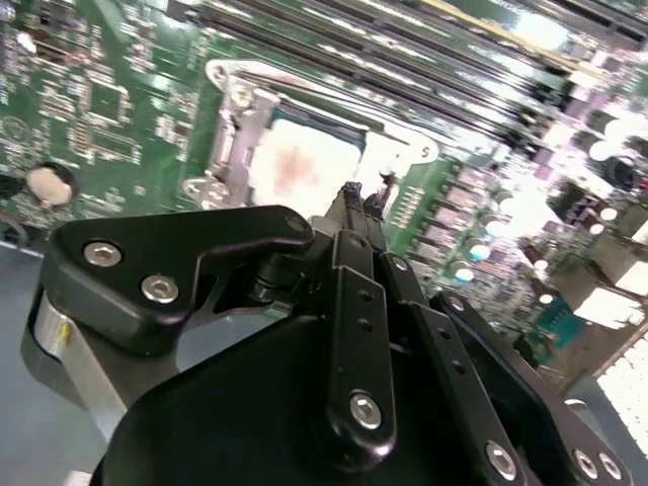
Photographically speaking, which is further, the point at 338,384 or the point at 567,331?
the point at 567,331

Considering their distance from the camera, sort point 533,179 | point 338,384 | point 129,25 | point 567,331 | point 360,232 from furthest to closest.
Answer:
point 567,331
point 533,179
point 129,25
point 360,232
point 338,384

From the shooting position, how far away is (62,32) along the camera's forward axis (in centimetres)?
16.0

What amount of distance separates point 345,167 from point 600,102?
107 millimetres

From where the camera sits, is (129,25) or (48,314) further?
(129,25)

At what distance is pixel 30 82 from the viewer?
173 millimetres

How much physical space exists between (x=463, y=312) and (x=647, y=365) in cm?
11.9

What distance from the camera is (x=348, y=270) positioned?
0.098m

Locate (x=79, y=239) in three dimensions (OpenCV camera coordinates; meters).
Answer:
(-0.044, 0.000, 0.072)

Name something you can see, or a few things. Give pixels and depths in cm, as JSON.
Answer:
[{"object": "silver cpu cover", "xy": [228, 142], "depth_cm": 17.5}]

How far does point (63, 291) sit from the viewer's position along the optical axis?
0.068m

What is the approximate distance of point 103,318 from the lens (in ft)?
0.221

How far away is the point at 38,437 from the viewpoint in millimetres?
142

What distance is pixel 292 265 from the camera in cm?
10.8

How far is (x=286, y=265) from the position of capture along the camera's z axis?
0.108m

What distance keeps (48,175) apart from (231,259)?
5.83 inches

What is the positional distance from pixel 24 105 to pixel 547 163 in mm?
226

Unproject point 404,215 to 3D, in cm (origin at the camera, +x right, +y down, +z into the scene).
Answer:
(3.9, -1.2, 19.3)
